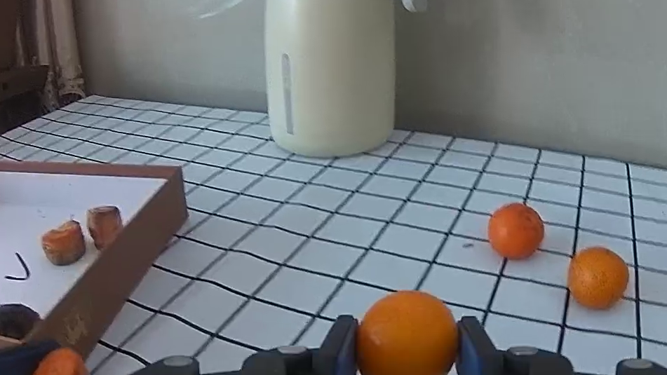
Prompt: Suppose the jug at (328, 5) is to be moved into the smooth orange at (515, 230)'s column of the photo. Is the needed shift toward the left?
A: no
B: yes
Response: A

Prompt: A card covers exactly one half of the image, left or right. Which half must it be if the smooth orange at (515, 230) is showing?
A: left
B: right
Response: A

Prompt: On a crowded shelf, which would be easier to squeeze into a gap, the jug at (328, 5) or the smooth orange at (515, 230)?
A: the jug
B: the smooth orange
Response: B

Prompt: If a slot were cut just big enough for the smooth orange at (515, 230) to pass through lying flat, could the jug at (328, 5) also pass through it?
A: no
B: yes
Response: A

